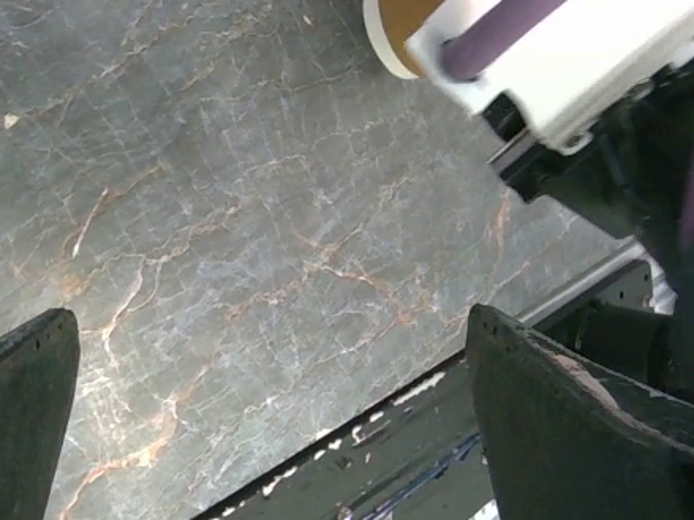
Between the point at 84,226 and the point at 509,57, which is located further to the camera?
the point at 84,226

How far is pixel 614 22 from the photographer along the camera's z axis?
14.4 cm

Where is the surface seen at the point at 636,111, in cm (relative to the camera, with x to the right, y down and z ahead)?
(7.9, -4.1, 19.5)

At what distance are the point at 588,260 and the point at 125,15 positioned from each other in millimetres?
404

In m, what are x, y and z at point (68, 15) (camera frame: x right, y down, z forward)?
(-0.117, -0.103, 0.273)

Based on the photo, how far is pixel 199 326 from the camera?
1.088 feet

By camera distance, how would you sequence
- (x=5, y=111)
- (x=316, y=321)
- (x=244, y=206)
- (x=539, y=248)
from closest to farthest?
1. (x=5, y=111)
2. (x=244, y=206)
3. (x=316, y=321)
4. (x=539, y=248)

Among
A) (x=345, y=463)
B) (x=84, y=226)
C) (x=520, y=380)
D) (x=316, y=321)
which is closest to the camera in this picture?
(x=520, y=380)

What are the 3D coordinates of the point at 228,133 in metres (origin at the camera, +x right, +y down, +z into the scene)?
(-0.059, -0.062, 0.330)

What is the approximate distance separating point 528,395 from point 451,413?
35.8 centimetres

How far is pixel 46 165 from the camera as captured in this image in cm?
27.4

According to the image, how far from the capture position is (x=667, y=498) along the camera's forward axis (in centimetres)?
7.7

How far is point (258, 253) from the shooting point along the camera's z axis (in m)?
0.35

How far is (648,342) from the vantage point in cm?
49.1

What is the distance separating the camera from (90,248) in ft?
0.95

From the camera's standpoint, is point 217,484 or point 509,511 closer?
point 509,511

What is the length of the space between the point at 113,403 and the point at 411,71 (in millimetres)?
233

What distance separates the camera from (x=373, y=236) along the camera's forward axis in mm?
401

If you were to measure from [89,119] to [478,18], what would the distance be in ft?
0.66

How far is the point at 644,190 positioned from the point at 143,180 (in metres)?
0.20

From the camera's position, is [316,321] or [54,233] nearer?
[54,233]

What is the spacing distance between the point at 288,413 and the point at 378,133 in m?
0.17

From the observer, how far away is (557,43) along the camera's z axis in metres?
0.14
